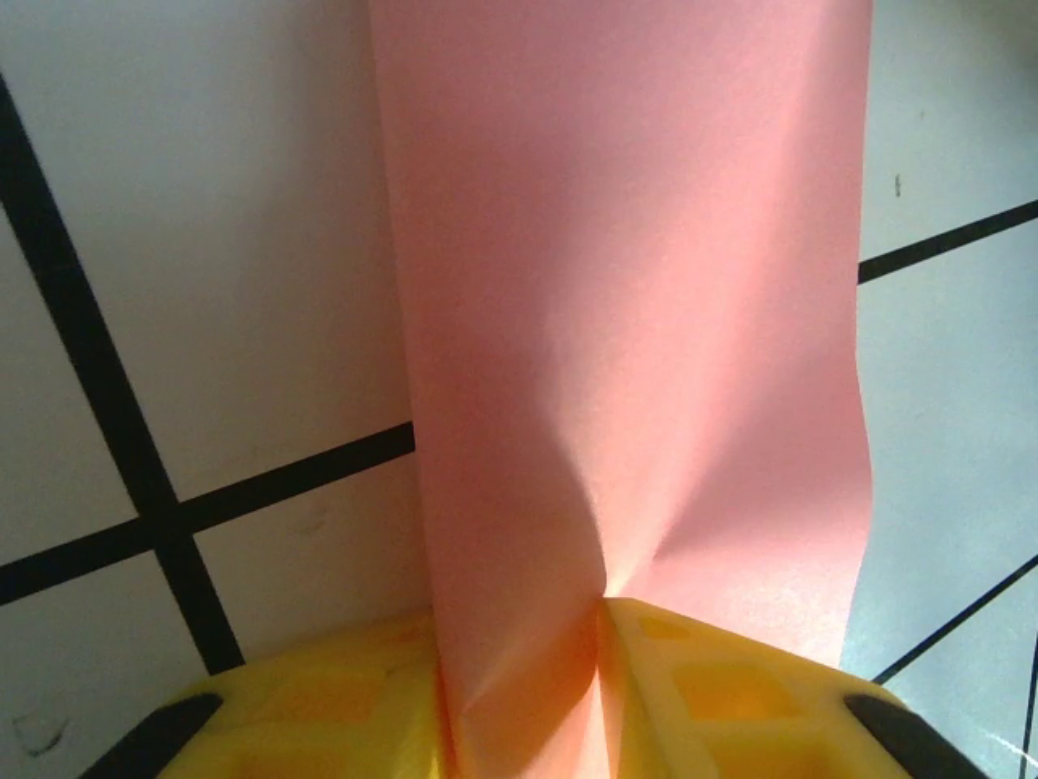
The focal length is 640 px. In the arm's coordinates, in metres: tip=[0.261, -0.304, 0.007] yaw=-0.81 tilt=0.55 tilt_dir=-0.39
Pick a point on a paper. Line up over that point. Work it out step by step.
Paper: pixel (617, 325)
Where the gripper would land: (525, 627)
Offset right in the picture ≈ 0.012 m
Offset up in the picture ≈ 0.043 m
Picture right, in the arm's axes = (cos(yaw), sin(yaw)) = (cos(-0.81), sin(-0.81)) = (0.689, -0.724)
Picture up, in the arm's axes = (-sin(yaw), cos(yaw)) = (0.724, 0.689)
Move = offset right · picture right + offset up · picture up = 0.012 · (0.689, -0.724) + 0.043 · (0.724, 0.689) = (0.039, 0.021) m
New position = tip + move = (0.261, -0.304) + (0.039, 0.021) = (0.300, -0.283) m
Distance to move = √(0.039² + 0.021²) = 0.044 m
Already lined up (within 0.02 m)? 0.044 ≥ 0.02, so no
